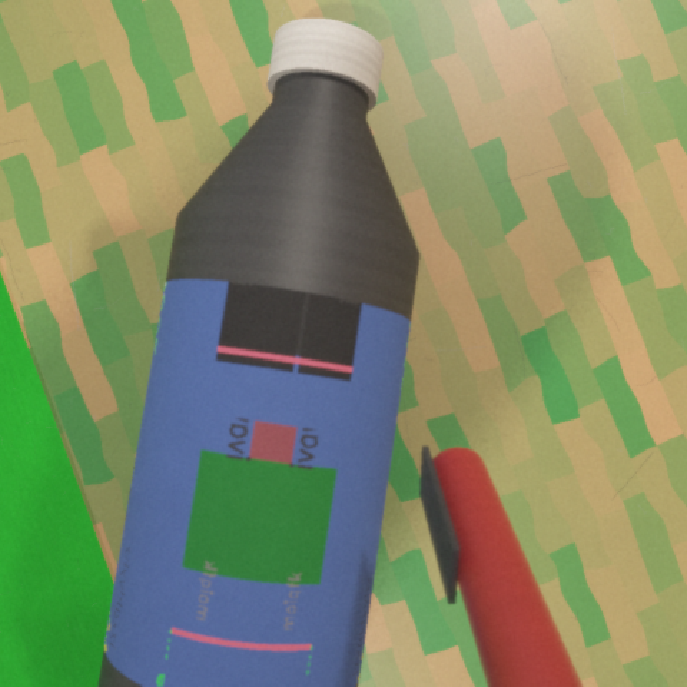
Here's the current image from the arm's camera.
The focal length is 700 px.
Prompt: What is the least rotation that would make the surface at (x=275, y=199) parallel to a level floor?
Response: ~30°

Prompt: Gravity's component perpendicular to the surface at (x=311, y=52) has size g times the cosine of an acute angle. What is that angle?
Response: ~11°

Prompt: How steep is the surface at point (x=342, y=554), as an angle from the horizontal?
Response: ~46°

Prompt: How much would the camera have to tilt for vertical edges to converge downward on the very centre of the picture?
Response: ~4°

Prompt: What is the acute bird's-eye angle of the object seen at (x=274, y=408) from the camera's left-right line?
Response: ~81°

